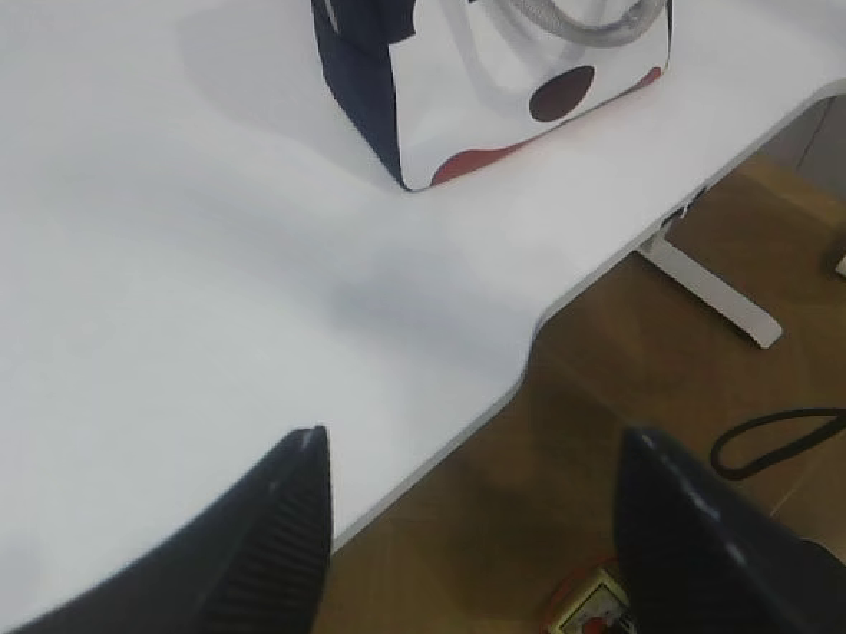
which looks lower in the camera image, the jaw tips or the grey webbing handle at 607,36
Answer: The jaw tips
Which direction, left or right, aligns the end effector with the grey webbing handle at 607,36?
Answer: right
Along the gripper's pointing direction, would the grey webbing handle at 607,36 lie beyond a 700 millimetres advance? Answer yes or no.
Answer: No
